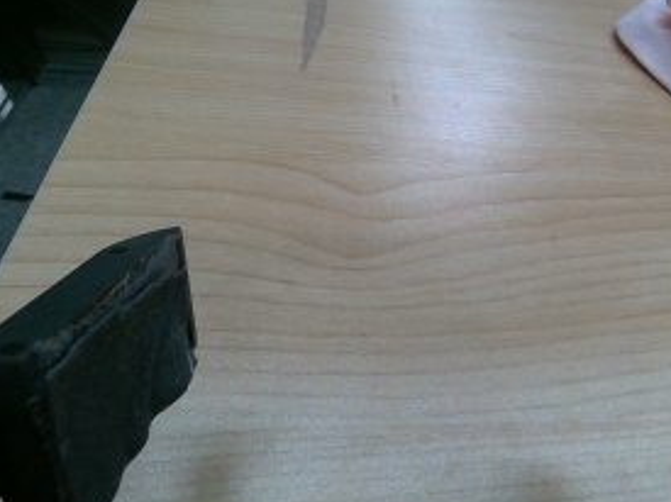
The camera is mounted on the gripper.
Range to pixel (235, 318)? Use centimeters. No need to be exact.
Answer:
13 centimeters.
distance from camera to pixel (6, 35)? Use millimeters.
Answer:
1239 millimeters.
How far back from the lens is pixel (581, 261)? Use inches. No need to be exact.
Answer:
6 inches.
